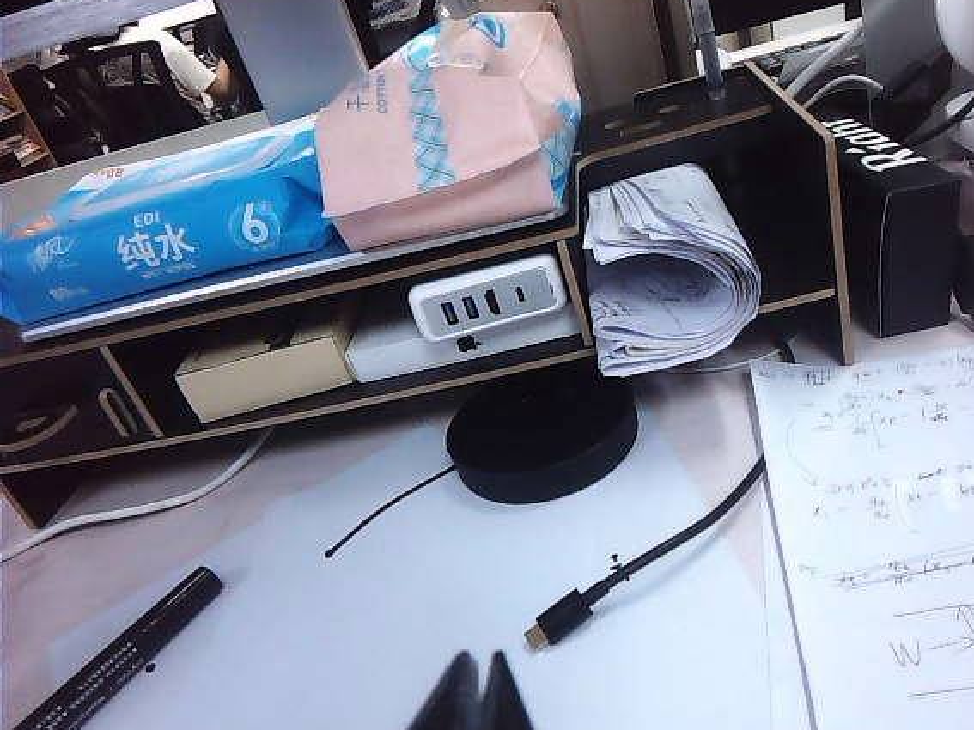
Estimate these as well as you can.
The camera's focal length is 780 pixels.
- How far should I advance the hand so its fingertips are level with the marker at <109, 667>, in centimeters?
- It's 14.8 cm.
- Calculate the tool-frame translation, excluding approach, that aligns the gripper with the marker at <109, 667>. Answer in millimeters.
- Move 184 mm left and 202 mm down.
